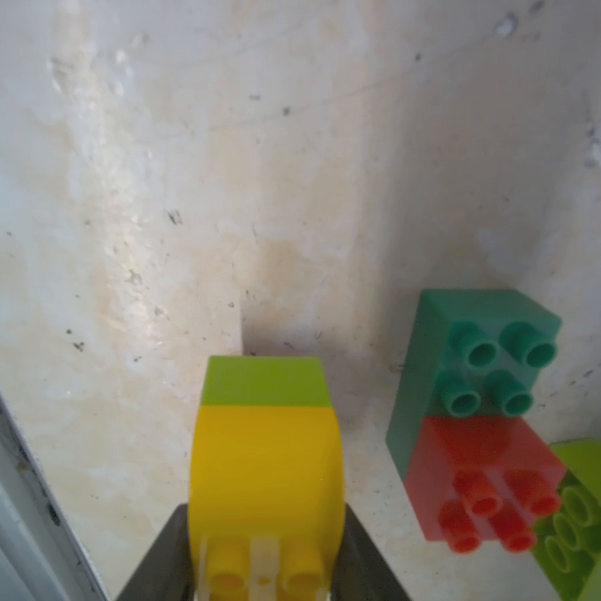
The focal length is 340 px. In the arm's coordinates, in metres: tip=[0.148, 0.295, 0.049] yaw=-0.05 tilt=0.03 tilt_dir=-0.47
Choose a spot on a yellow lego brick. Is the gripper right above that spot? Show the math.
Yellow lego brick: pixel (267, 504)
Spot straight below the gripper: (265, 410)
Gap right in the image ≈ 0.000 m
Gap up in the image ≈ 0.026 m, ignoring height (the point only appears below the landing spot because of the viewpoint)
Image right, in the arm's axes = (cos(yaw), sin(yaw)) = (cos(-0.05), sin(-0.05)) = (0.999, -0.050)
Image up, in the arm's axes = (-sin(yaw), cos(yaw)) = (0.050, 0.999)
Move = gap right * image right + gap up * image up = 0.000 * (0.999, -0.050) + 0.026 * (0.050, 0.999) = (0.001, 0.026) m
New position = tip + move = (0.148, 0.295) + (0.001, 0.026) = (0.149, 0.321) m
Distance to move = sqrt(0.001^2 + 0.026^2) = 0.026 m
Lined up (within 0.02 m)? 0.026 >= 0.02, so no
